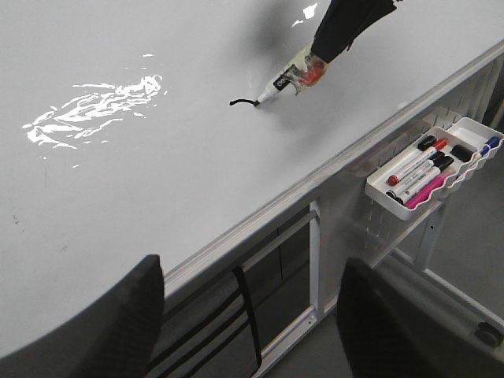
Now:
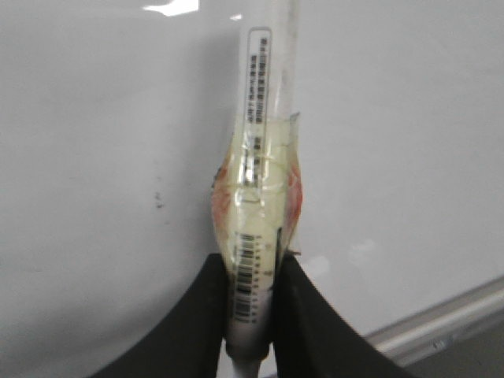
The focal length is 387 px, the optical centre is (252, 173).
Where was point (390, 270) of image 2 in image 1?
[171, 229]
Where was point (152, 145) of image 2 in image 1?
[1, 186]
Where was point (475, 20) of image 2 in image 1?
[164, 93]
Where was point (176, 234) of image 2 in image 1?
[28, 232]
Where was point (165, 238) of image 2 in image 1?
[22, 236]
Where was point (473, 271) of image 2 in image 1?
[224, 219]
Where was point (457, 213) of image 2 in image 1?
[199, 188]
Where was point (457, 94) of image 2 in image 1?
[171, 129]
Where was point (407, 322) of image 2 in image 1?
[195, 258]
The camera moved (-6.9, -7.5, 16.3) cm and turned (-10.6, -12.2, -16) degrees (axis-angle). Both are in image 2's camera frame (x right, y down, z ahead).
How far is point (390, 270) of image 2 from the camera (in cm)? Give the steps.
Same point in image 1: (171, 229)
Lens distortion: small
Without the rotation = (171, 229) rotated by (10.6, 12.2, 16) degrees = (252, 145)
Shift in x = 252 - 390 = -138 px
Pixels from centre = 252 - 252 = 0 px
Depth = (focal length * move right - pixels from centre * move ahead) / shift = (387 * (-6.9) - 0 * 16.3) / (-138) = (-2670.3 - 0) / (-138) = -2670.3 / (-138) = 19.4 cm
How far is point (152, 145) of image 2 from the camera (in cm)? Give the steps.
Same point in image 1: (1, 186)
Lens distortion: small
Without the rotation = (1, 186) rotated by (10.6, 12.2, 16) degrees = (115, 63)
Shift in y = 63 - 145 = -82 px
Pixels from centre = 63 - 173 = -110 px
Depth = (focal length * move down - pixels from centre * move ahead) / shift = (387 * (-7.5) - (-110) * 16.3) / (-82) = (-2902.5 - (-1793)) / (-82) = -1109.5 / (-82) = 13.5 cm
